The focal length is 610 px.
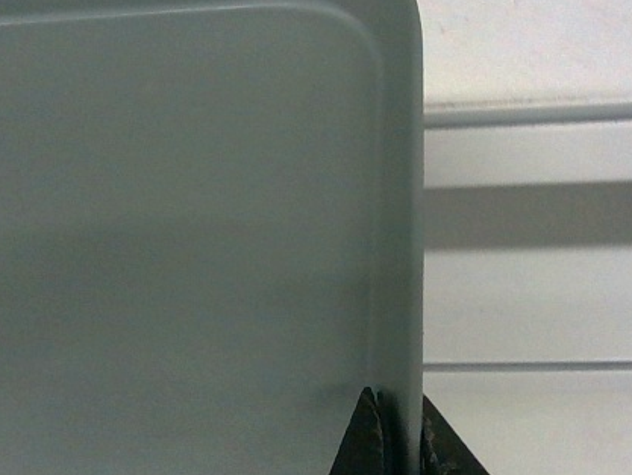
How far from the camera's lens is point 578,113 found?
0.819 feet

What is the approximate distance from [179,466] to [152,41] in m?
0.099

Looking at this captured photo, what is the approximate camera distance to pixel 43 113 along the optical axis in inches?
5.68

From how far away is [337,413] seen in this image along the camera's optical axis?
10.2cm

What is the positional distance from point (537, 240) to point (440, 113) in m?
0.336

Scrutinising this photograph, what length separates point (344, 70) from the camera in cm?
13.6

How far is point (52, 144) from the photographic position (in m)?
0.139

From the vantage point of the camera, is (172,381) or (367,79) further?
(367,79)

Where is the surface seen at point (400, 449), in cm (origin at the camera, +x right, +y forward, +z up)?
(1.2, 8.5, -3.1)

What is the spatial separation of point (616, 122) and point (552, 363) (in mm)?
296

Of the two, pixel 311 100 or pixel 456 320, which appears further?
pixel 456 320

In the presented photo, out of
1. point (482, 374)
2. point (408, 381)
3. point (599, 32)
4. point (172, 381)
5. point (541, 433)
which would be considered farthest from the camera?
point (541, 433)

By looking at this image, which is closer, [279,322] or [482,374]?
[279,322]

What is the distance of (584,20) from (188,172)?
0.226m

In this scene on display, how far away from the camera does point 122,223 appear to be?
127 mm

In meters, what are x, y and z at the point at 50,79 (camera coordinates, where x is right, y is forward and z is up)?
(-0.063, 0.149, 0.038)

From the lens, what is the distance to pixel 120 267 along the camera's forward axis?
0.401 ft

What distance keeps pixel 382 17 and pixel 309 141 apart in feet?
0.103

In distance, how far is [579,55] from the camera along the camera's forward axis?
0.266 m

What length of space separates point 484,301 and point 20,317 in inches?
18.06

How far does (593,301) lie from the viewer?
20.22 inches

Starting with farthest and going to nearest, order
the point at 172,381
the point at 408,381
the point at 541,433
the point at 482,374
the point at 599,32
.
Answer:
1. the point at 541,433
2. the point at 482,374
3. the point at 599,32
4. the point at 172,381
5. the point at 408,381

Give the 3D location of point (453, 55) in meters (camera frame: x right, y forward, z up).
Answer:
(0.062, 0.276, 0.082)
